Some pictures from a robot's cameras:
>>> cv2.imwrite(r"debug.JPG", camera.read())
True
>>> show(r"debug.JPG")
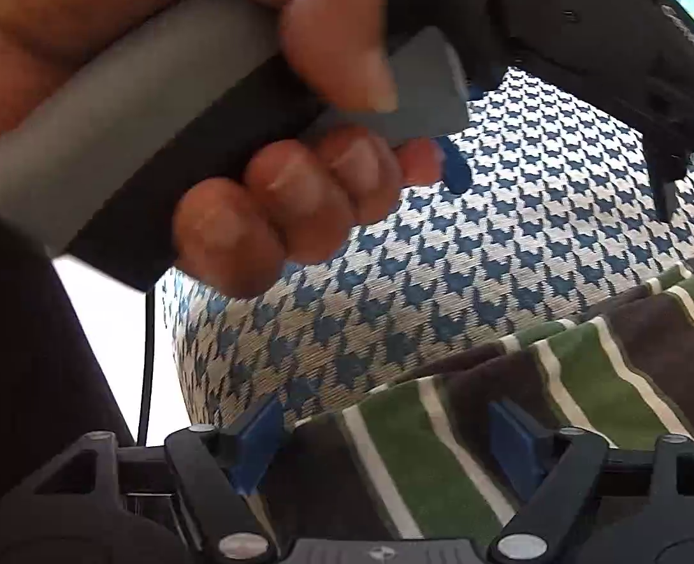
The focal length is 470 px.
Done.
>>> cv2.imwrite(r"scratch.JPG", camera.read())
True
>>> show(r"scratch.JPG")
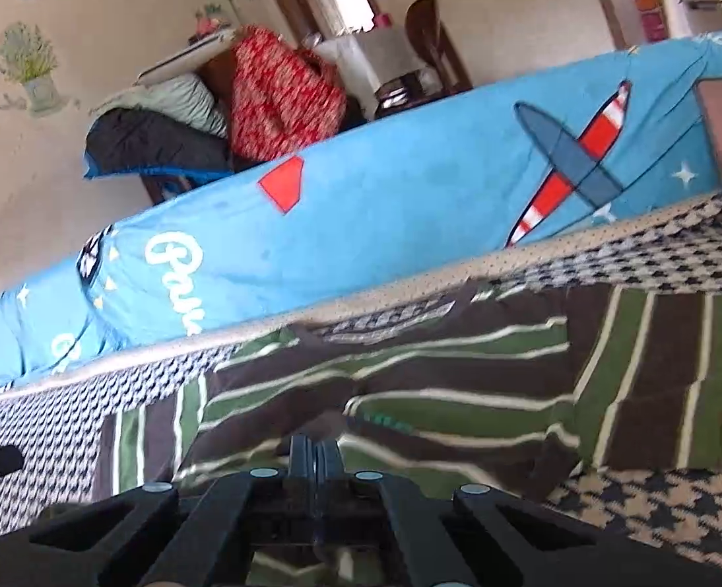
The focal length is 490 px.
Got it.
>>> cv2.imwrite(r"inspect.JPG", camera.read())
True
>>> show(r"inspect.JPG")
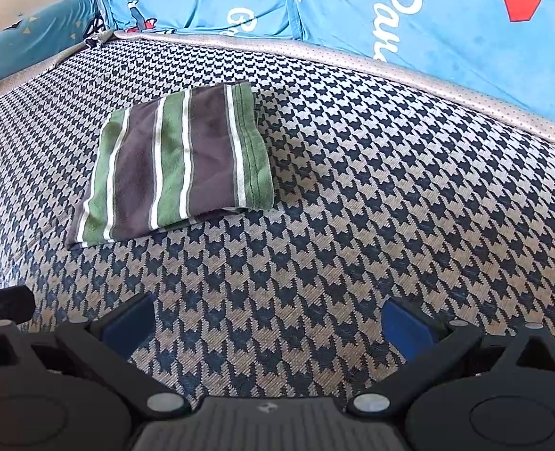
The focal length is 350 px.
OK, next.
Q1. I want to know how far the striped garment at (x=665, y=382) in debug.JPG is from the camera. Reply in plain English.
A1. It's roughly 15.2 cm from the lens.

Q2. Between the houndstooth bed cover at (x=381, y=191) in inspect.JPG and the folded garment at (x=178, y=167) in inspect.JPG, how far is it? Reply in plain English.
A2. roughly 18.7 cm

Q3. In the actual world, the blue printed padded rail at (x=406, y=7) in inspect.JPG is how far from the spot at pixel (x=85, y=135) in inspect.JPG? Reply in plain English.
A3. They're about 49.4 cm apart.

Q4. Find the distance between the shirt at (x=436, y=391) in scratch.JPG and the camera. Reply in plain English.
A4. 33.9 cm or so.

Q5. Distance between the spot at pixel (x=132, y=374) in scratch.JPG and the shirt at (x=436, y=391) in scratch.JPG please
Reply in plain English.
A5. Roughly 44.3 cm.

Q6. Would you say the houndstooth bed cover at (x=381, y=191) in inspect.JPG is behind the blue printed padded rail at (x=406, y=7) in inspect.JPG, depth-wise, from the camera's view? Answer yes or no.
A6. no

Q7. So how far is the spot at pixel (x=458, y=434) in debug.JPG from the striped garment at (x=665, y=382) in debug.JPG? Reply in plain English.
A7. approx 9.0 cm

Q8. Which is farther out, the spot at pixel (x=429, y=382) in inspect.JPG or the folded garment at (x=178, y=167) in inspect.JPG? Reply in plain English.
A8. The folded garment at (x=178, y=167) in inspect.JPG is deeper.

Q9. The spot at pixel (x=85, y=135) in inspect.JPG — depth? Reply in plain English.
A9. It's about 45.0 cm away.

